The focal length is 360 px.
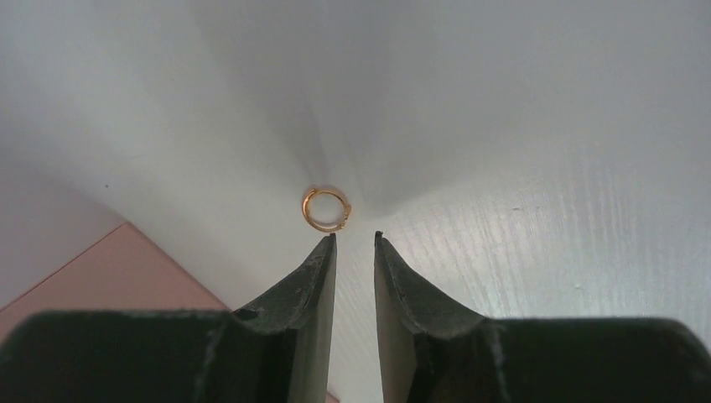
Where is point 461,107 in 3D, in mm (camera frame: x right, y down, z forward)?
(38, -35, 132)

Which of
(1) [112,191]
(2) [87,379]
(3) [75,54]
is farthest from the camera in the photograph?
(1) [112,191]

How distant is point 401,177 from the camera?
0.149 meters

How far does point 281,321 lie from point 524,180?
0.112 m

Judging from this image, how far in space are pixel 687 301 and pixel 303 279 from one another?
167 millimetres

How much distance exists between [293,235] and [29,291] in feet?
0.346

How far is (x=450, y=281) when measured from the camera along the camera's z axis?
0.558 ft

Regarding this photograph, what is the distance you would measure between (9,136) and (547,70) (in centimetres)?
24.2

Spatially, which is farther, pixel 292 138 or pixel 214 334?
pixel 292 138

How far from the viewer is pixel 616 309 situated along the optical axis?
0.162m

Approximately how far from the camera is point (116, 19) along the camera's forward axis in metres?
0.139

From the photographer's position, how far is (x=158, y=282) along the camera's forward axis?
0.182 metres

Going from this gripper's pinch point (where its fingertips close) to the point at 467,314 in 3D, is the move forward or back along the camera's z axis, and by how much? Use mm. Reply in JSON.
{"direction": "back", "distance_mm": 76}

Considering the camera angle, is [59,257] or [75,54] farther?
[59,257]

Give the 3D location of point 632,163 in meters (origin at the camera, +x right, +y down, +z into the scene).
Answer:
(0.100, -0.014, 0.130)

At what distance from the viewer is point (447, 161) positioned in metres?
0.143

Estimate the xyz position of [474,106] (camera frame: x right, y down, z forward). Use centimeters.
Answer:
(4.2, -3.5, 13.1)

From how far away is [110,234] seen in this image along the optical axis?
6.96 inches

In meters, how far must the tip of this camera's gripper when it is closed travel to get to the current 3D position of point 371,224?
0.017

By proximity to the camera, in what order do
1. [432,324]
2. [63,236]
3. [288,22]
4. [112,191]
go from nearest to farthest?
[432,324]
[288,22]
[112,191]
[63,236]

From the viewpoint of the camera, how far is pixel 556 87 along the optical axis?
123 mm

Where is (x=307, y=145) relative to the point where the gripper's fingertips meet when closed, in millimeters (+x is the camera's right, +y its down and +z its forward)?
(-20, -40, 0)

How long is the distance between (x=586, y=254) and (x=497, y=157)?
60mm

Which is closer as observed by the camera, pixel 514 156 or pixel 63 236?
pixel 514 156

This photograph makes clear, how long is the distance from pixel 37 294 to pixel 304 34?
0.480ft

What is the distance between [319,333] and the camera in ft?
0.266

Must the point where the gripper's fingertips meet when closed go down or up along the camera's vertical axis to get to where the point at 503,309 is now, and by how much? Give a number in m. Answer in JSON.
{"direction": "down", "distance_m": 0.035}
